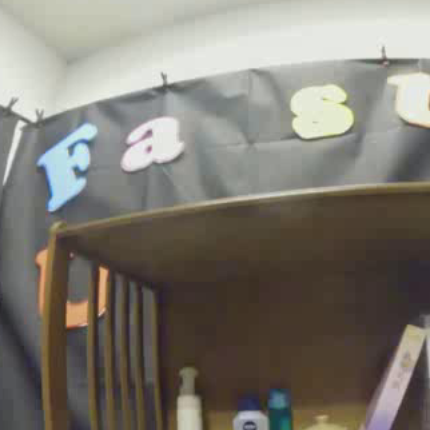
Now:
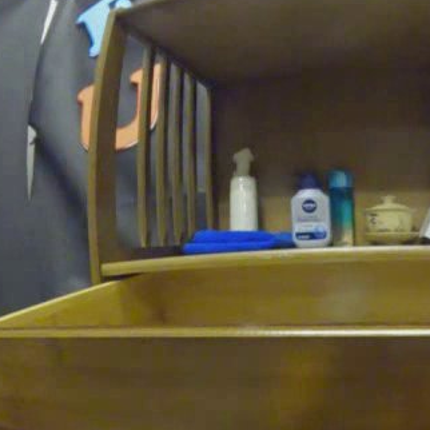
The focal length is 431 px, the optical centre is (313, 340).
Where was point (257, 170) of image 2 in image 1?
[201, 386]
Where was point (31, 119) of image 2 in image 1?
out of view
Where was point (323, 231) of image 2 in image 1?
out of view
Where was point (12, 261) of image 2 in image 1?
out of view
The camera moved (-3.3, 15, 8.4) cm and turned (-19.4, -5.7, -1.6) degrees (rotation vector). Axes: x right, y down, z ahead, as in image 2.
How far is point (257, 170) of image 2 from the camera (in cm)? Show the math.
Match in image 1: (201, 386)
Lens distortion: too large to triangulate
Depth ≈ 67.2 cm
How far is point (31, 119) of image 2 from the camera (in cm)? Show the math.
Match in image 1: out of view, so can't triangulate
Depth ≈ 88.6 cm
